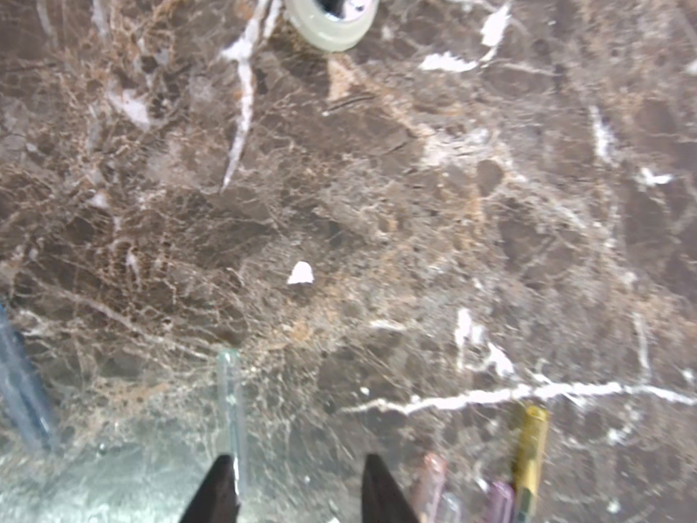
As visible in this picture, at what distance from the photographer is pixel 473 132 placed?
0.642 feet

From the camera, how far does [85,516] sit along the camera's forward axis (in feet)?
0.43

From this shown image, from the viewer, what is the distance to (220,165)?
0.472 ft

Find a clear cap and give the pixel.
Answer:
(234,412)

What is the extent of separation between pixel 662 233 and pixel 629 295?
0.04 m

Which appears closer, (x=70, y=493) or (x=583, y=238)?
(x=70, y=493)

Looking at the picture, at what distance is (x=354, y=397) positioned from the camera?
6.94 inches

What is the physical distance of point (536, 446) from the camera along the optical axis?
0.22 metres

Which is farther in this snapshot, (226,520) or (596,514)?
(596,514)

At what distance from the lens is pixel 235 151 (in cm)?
14.6

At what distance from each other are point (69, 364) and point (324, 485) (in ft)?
0.36

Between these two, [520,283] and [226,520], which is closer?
[226,520]

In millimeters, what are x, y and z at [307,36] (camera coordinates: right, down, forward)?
(-17, -81, 153)

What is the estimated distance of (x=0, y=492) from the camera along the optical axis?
11.9cm

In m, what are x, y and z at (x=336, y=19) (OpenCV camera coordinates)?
(-0.005, -0.087, 0.153)

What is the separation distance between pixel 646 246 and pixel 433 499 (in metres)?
0.18

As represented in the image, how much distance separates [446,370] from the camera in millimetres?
198

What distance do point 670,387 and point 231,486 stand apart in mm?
290
